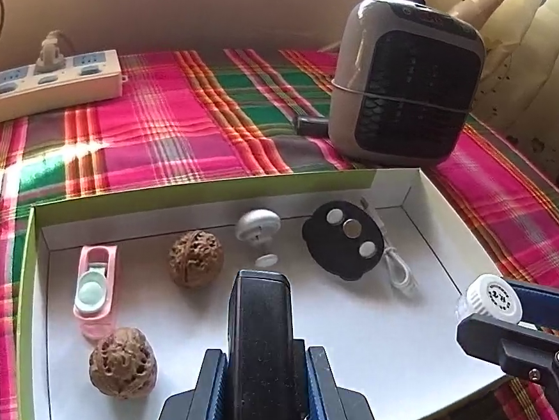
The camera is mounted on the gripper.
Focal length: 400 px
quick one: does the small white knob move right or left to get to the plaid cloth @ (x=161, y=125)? Left
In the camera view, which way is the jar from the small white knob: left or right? Right
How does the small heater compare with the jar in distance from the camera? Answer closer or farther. Farther
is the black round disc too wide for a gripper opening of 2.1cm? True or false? True
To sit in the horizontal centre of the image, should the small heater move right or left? Left
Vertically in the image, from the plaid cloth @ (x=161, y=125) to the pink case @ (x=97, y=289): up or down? Down
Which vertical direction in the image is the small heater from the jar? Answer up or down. Up
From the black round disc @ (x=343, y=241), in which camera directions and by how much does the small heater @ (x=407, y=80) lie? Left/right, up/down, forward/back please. Right by 5.9cm / up by 11.8cm / forward by 3.3cm
